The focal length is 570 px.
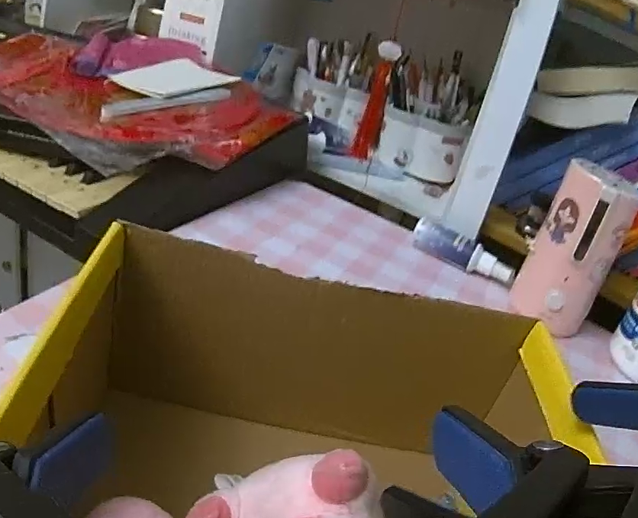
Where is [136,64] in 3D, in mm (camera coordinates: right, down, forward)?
(-233, -256, 686)

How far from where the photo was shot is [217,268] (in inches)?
11.20

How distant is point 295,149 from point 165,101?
0.172m

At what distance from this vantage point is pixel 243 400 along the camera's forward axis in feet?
1.073

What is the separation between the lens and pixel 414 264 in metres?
0.586

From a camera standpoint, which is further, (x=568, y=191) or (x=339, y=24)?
(x=339, y=24)

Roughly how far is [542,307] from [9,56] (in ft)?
2.413

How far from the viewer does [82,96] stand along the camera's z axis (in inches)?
23.04

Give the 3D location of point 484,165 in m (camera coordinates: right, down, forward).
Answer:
(0.180, -0.100, 0.592)

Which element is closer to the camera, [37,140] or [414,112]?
[37,140]

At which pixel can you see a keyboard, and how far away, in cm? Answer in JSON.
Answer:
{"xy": [27, 133], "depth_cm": 52.2}

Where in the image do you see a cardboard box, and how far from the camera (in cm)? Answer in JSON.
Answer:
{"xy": [317, 316], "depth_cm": 29.7}

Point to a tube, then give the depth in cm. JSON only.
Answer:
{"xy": [462, 247], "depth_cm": 59.4}

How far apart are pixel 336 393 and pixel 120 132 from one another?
0.358 meters

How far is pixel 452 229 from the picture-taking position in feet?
2.076

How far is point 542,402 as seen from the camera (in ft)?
0.882

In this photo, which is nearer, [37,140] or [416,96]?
[37,140]

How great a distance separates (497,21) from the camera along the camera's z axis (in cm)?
79.0

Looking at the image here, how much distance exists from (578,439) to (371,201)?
0.513 meters

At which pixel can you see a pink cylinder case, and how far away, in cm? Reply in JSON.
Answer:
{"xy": [573, 255], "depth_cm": 49.9}

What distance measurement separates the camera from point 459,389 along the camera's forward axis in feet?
1.050
